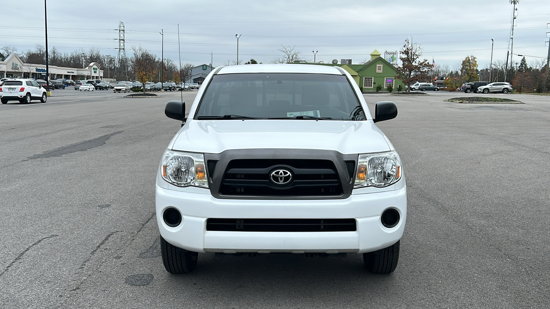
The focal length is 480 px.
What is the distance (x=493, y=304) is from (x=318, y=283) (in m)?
1.28

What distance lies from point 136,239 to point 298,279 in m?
1.82

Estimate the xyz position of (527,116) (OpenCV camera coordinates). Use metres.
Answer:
(11.28, -1.68, 21.20)

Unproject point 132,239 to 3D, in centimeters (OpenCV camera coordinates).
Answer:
(-142, 86, 476)

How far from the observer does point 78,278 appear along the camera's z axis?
380cm

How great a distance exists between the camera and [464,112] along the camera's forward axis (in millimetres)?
24469

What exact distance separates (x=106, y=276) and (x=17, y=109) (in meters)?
24.9

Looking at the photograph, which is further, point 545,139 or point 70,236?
point 545,139

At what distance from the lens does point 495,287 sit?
12.1ft

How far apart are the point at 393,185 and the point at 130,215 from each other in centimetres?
340

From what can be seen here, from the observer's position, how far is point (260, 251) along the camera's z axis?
3.27 metres

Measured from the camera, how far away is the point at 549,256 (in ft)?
14.4

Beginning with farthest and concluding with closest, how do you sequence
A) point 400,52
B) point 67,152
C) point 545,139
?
point 400,52
point 545,139
point 67,152

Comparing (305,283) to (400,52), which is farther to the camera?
(400,52)

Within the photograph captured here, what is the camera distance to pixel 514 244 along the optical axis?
186 inches

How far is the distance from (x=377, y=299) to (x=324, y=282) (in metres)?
0.48

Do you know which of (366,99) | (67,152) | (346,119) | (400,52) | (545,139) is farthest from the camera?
(400,52)

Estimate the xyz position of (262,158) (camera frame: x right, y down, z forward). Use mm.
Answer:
(-85, 27, 3291)

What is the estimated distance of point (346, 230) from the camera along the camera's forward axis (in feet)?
10.9

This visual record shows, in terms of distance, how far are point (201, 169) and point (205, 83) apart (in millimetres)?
1838

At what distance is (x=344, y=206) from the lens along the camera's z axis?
327cm

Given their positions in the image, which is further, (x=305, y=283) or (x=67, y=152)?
(x=67, y=152)

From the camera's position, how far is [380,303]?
3420 mm
